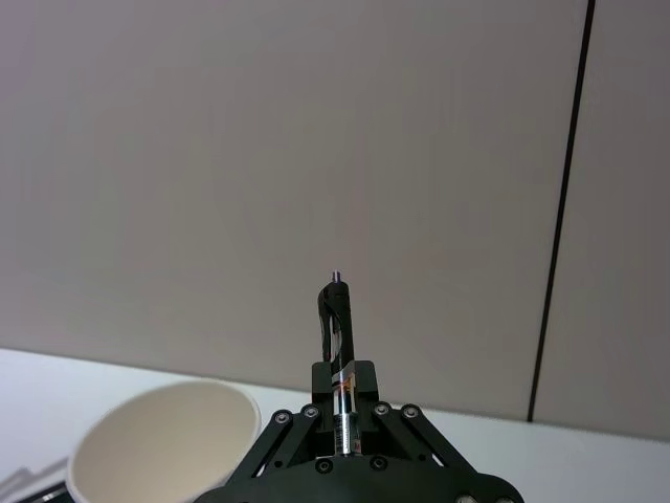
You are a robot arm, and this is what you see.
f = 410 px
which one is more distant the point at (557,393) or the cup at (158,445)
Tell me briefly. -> The point at (557,393) is the more distant one.
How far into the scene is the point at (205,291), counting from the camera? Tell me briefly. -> I'd say 0.410 metres.
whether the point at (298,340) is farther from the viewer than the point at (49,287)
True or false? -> False.
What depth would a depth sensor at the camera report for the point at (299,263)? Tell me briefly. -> 0.367 metres or so.
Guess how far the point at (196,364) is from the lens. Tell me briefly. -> It's roughly 0.452 metres from the lens.
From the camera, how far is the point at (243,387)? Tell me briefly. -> Around 0.424 metres.
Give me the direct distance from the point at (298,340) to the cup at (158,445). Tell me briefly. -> My estimate is 0.177 metres.
